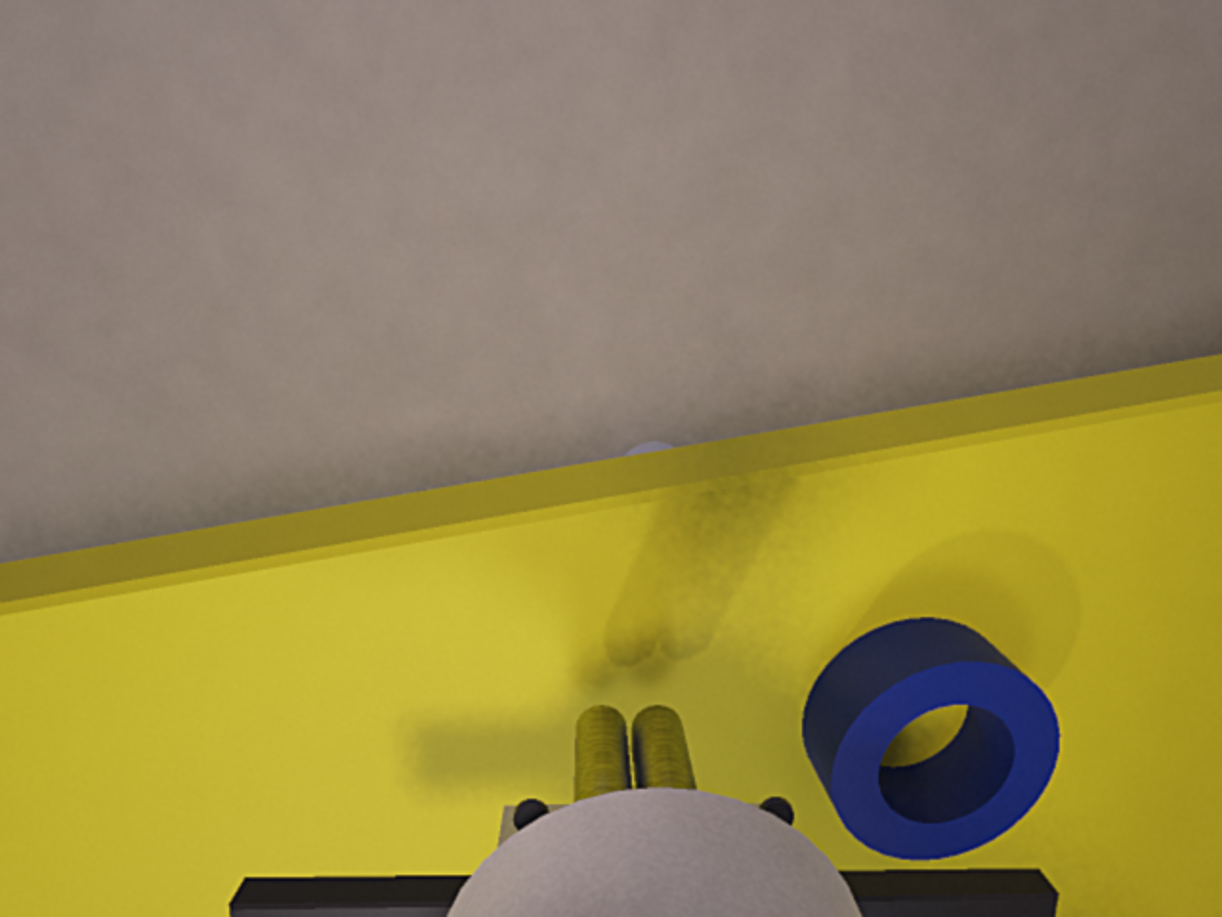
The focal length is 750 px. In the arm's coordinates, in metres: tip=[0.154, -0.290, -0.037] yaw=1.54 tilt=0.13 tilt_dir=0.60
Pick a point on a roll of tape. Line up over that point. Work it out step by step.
Roll of tape: at (959, 774)
Going straight down, the gripper lands at: (621, 697)
Offset right in the image ~ 0.083 m
Offset up in the image ~ -0.020 m
Image right, in the arm's axes = (cos(yaw), sin(yaw)) = (cos(1.54), sin(1.54)) = (0.031, 1.000)
Image up, in the arm's axes = (-sin(yaw), cos(yaw)) = (-1.000, 0.031)
Move = offset right * image right + offset up * image up = 0.083 * (0.031, 1.000) + (-0.020) * (-1.000, 0.031) = (0.023, 0.082) m
Target = tip + move = (0.154, -0.290) + (0.023, 0.082) = (0.177, -0.208) m
Length of the move = sqrt(0.023**2 + 0.082**2) = 0.085 m
Lined up before the move (within 0.02 m)? 0.085 >= 0.02, so no
